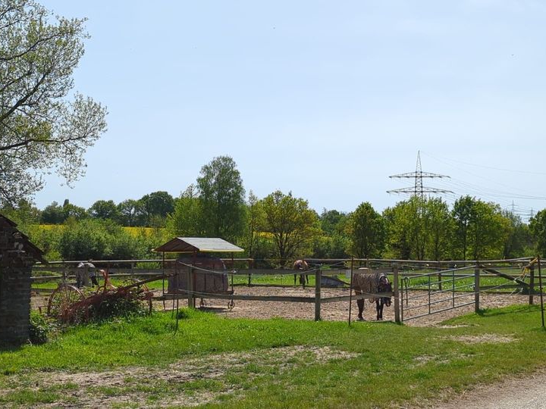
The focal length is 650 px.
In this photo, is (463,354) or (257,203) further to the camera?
(257,203)

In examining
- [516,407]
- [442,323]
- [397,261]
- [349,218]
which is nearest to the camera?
[516,407]

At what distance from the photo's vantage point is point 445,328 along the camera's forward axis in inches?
633

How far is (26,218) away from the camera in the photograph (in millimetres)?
28916

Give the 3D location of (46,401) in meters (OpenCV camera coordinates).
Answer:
(-2.91, 2.54, 8.54)

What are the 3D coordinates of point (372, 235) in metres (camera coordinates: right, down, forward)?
(10.87, 3.35, 70.47)

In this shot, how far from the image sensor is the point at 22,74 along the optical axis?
87.7ft

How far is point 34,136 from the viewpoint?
88.5 feet

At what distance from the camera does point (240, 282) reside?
120ft

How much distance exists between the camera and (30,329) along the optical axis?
13.6m

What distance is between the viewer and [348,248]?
7465 centimetres

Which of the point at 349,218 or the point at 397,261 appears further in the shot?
the point at 349,218

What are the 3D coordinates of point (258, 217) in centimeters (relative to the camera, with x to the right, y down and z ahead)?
(-160, 154, 7549)

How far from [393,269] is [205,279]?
23.2ft

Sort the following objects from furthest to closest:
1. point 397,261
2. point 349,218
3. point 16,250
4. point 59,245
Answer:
point 349,218, point 59,245, point 397,261, point 16,250

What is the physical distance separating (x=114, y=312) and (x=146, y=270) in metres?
12.2

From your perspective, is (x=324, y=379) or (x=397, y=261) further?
(x=397, y=261)

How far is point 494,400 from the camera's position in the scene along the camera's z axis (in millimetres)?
8662

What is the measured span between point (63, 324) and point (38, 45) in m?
15.6

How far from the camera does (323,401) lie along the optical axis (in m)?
8.28

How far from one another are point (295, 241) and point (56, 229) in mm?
25823

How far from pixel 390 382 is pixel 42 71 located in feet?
73.5

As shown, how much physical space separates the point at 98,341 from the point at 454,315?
1095 centimetres
